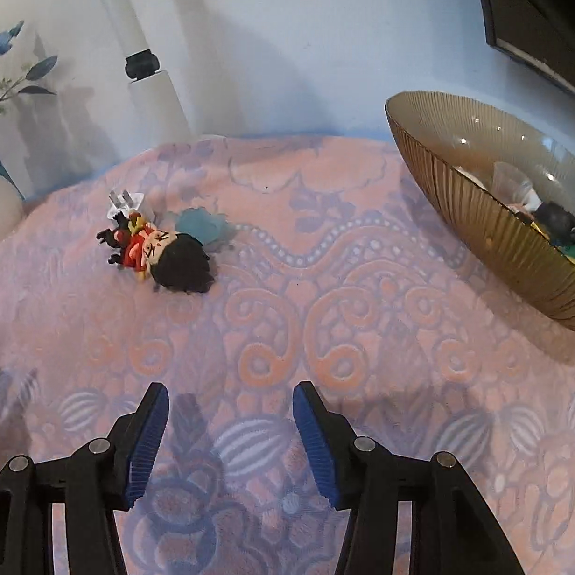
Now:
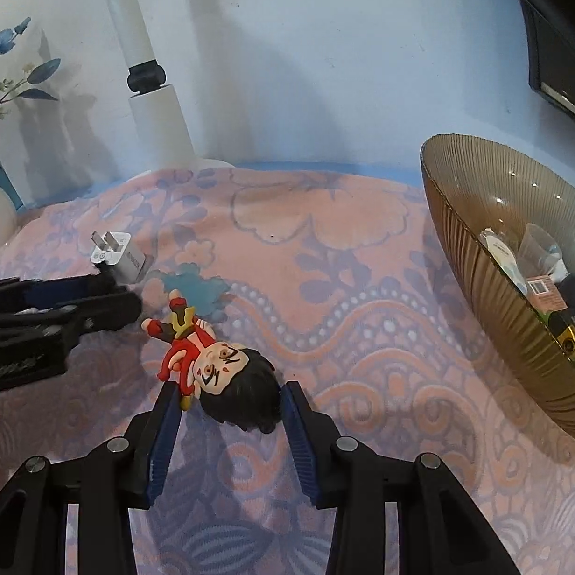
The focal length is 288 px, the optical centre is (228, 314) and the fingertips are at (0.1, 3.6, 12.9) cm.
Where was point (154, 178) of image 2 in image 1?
[156, 152]
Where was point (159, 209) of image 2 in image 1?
[164, 176]
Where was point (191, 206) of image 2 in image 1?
[192, 170]
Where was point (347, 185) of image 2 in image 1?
[330, 144]
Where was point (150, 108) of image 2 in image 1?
[147, 92]
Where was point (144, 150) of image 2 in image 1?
[145, 130]
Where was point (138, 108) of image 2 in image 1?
[137, 92]
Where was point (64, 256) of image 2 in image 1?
[76, 228]
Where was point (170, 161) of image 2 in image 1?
[169, 138]
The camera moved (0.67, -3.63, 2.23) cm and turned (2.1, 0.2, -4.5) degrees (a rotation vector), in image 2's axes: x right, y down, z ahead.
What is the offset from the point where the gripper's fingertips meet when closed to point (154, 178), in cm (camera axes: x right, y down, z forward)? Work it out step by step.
In image 1: (156, 152)
Lens distortion: too large to triangulate
Depth ≈ 25.7 cm
Right of the camera ≈ -7.4 cm
Down from the camera ≈ -13.6 cm
Offset = (right, down, depth) − fingertips = (-7.4, -13.6, 25.7) − (0.1, 3.6, 12.9) = (-7.5, -17.2, 12.8) cm
If I closed now, would that point be between the fingertips? no
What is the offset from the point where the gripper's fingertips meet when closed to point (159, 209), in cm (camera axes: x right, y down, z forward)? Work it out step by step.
In image 1: (164, 176)
Lens distortion: too large to triangulate
Depth ≈ 22.5 cm
Right of the camera ≈ -5.8 cm
Down from the camera ≈ -8.8 cm
Offset = (right, down, depth) − fingertips = (-5.8, -8.8, 22.5) − (0.1, 3.6, 12.9) = (-5.9, -12.4, 9.6) cm
If I closed now, would that point be between the fingertips? no
